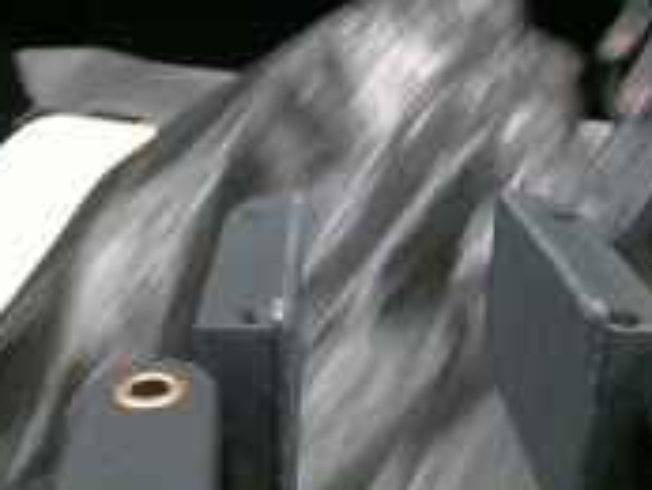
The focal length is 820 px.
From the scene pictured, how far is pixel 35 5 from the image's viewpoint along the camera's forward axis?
64.83 inches

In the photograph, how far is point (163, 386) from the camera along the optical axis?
0.07 metres

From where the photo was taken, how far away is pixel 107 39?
165.3 centimetres

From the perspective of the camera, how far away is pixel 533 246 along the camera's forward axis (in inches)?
3.60

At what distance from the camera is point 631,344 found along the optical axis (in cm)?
7.3

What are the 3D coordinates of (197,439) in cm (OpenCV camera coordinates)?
(-1.0, 1.5, 6.3)

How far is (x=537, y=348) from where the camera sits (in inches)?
3.51

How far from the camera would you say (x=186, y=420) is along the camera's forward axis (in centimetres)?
6.5

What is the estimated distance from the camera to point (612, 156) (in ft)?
0.62

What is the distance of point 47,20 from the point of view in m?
1.66

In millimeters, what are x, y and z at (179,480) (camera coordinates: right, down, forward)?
(-10, 16, 58)

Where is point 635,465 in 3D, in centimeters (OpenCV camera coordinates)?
(2.8, 2.0, 7.6)
